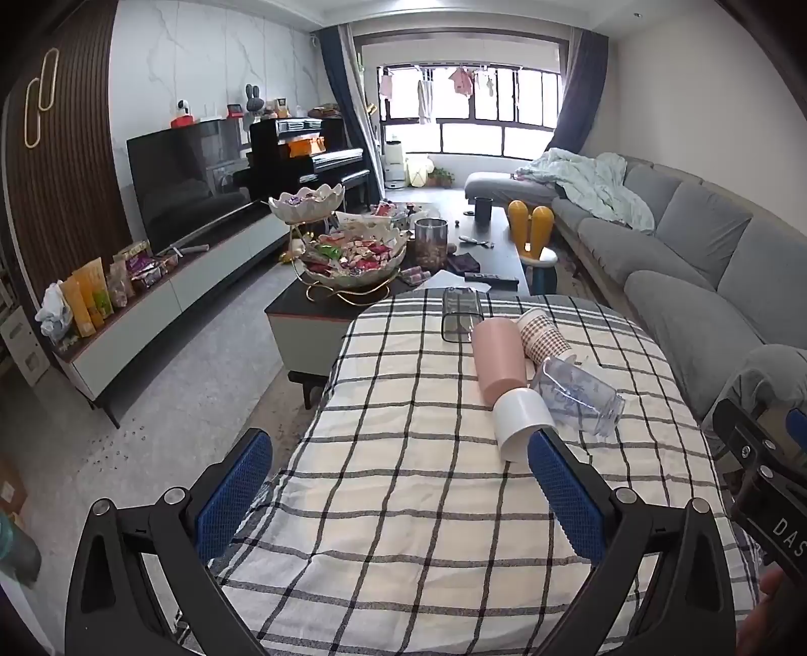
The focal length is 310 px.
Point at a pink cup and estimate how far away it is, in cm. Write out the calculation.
Position in the image: (497, 338)
Endpoints: (475, 365), (524, 356)
Apparent size = √((524 - 475)² + (365 - 356)²) = 50 px
Physical size ≈ 6.5 cm
Distance = focal length · physical size / apparent size = 310 · 6.5 / 50 = 40.3 cm
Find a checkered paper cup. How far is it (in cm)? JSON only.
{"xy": [542, 340], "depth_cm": 41.2}
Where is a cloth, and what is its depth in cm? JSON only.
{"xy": [592, 185], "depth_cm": 180.4}
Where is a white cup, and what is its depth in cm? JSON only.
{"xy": [519, 411], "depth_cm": 30.6}
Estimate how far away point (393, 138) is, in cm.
400.1
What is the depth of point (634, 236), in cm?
125.6
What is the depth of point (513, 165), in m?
3.925
